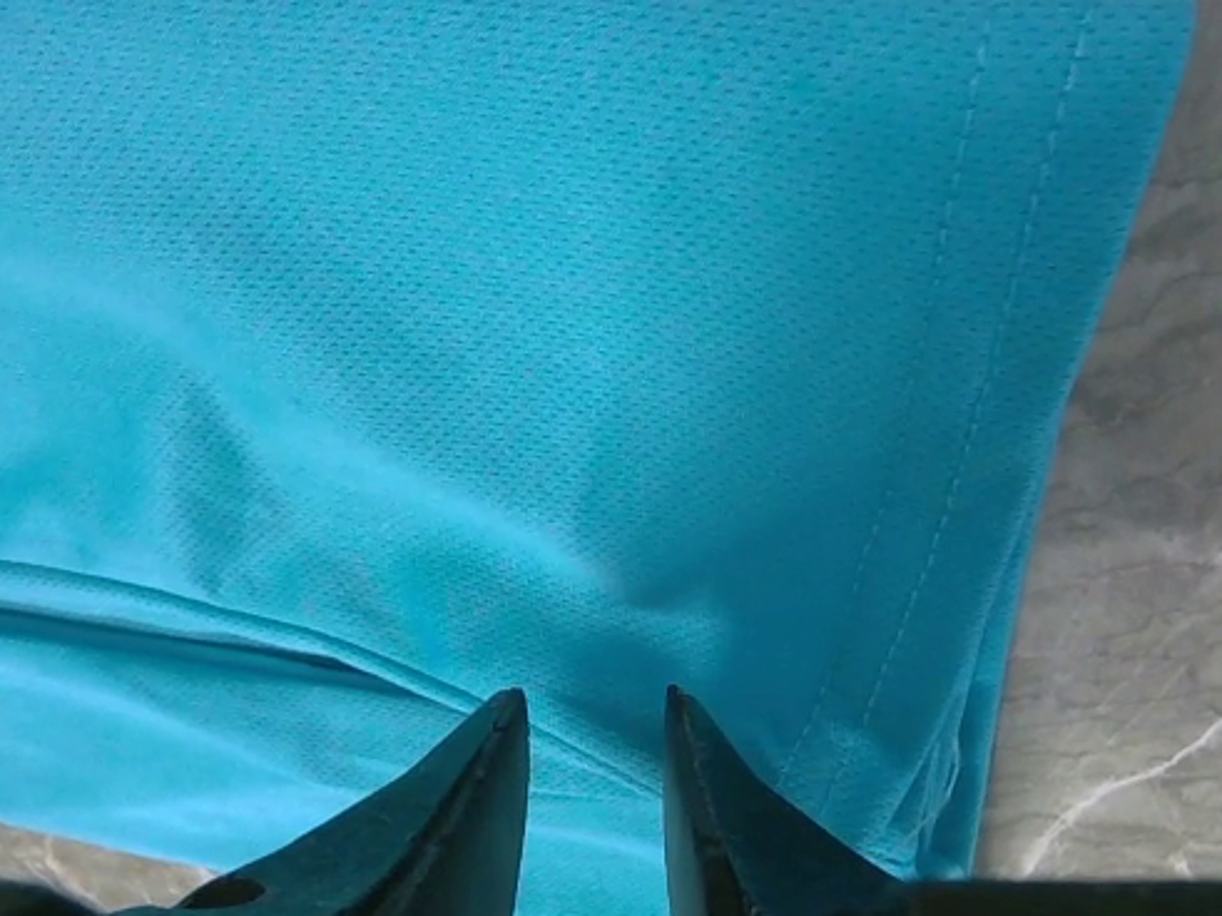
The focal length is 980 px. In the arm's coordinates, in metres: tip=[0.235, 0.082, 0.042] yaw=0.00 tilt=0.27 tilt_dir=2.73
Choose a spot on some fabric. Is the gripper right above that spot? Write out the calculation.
Fabric: pixel (312, 374)
Spot straight below the gripper: (627, 617)
Gap right in the picture ≈ -0.048 m
Gap up in the picture ≈ 0.040 m
Picture right, in the arm's axes = (cos(yaw), sin(yaw)) = (cos(0.00), sin(0.00)) = (1.000, 0.000)
Picture up, in the arm's axes = (-sin(yaw), cos(yaw)) = (0.000, 1.000)
Move = gap right × picture right + gap up × picture up = -0.048 × (1.000, 0.000) + 0.040 × (0.000, 1.000) = (-0.048, 0.040) m
New position = tip + move = (0.235, 0.082) + (-0.048, 0.040) = (0.187, 0.122) m
Distance to move = √((-0.048)² + 0.040²) = 0.062 m
Lined up (within 0.02 m)? 0.062 ≥ 0.02, so no
